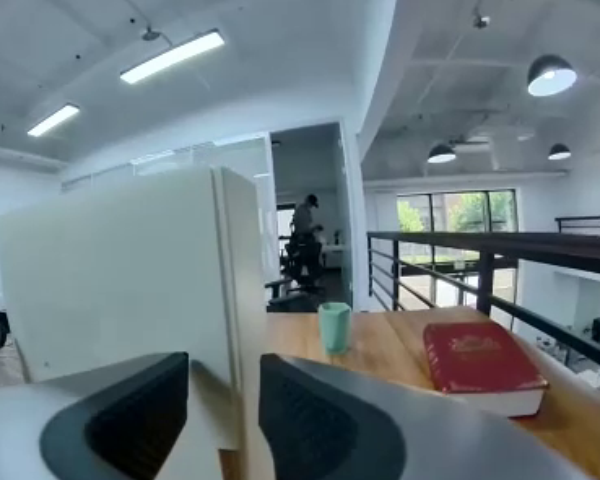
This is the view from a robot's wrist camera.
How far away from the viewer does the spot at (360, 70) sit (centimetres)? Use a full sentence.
The range from the camera to the spot at (360, 70) is 229.2 cm.
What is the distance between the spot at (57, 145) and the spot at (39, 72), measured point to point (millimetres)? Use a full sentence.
The Euclidean distance from the spot at (57, 145) to the spot at (39, 72) measures 1841 mm.
